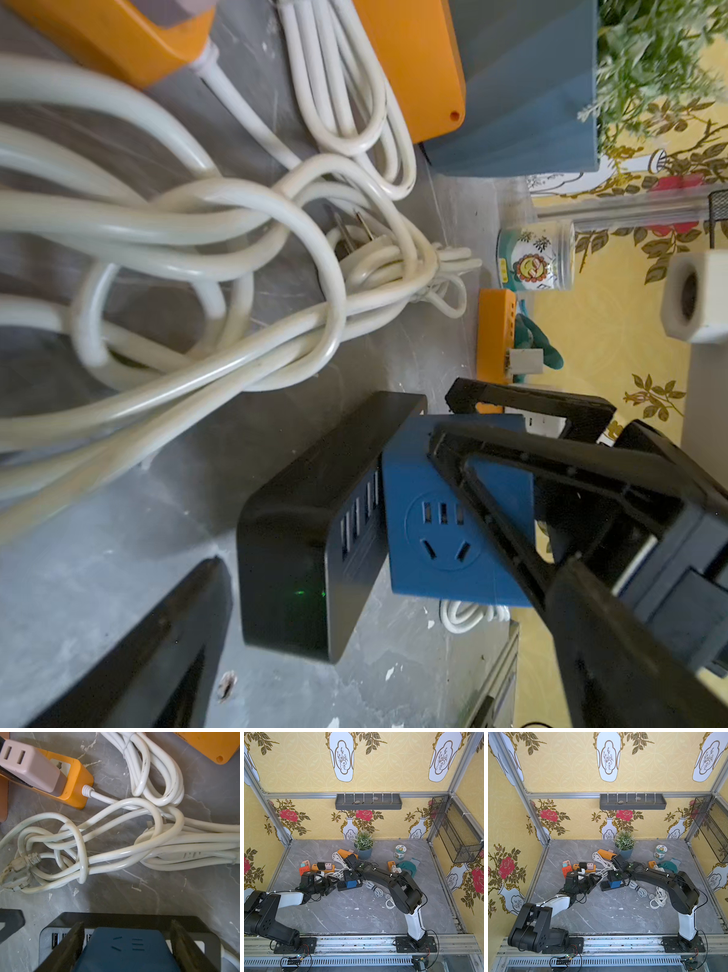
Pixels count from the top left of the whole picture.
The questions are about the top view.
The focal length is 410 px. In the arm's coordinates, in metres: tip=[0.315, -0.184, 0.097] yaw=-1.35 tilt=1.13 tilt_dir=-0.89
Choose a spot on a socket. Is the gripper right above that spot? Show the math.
Socket: pixel (296, 554)
Where the gripper would land: (148, 505)
Error right in the picture ≈ 0.012 m
Error up in the picture ≈ -0.009 m
Picture right, in the arm's axes = (cos(yaw), sin(yaw)) = (cos(-1.35), sin(-1.35)) = (0.219, -0.976)
Picture up, in the arm's axes = (-sin(yaw), cos(yaw)) = (0.976, 0.219)
Move = error right × picture right + error up × picture up = 0.012 × (0.219, -0.976) + (-0.009) × (0.976, 0.219) = (-0.006, -0.014) m
Target = tip + move = (0.315, -0.184) + (-0.006, -0.014) = (0.309, -0.198) m
Distance to move = √((-0.006)² + (-0.014)²) = 0.015 m
Lined up (within 0.02 m)? 0.015 < 0.02, so yes
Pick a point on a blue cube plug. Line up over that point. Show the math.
Blue cube plug: pixel (454, 523)
Where the gripper would land: (148, 505)
Error right in the picture ≈ 0.060 m
Error up in the picture ≈ -0.011 m
Picture right, in the arm's axes = (cos(yaw), sin(yaw)) = (cos(-1.35), sin(-1.35)) = (0.219, -0.976)
Picture up, in the arm's axes = (-sin(yaw), cos(yaw)) = (0.976, 0.219)
Move = error right × picture right + error up × picture up = 0.060 × (0.219, -0.976) + (-0.011) × (0.976, 0.219) = (0.002, -0.061) m
Target = tip + move = (0.315, -0.184) + (0.002, -0.061) = (0.317, -0.245) m
Distance to move = √(0.002² + (-0.061)²) = 0.061 m
Already lined up (within 0.02 m)? 0.061 ≥ 0.02, so no
